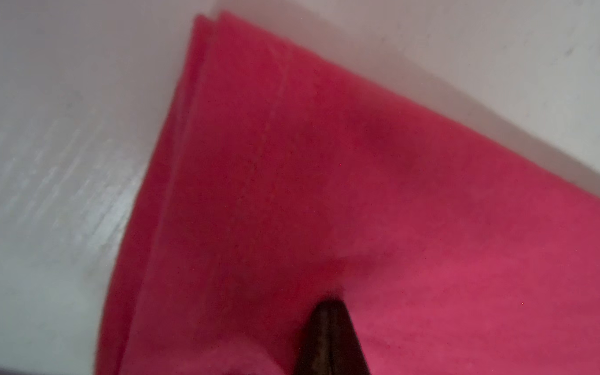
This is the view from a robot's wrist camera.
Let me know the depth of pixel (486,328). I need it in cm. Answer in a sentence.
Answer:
Pixel (486,328) sits 10.7 cm from the camera.
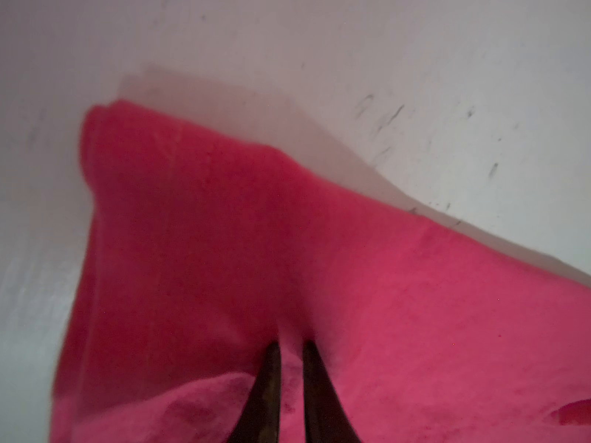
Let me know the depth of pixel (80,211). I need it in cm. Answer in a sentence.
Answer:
Pixel (80,211) sits 6.2 cm from the camera.
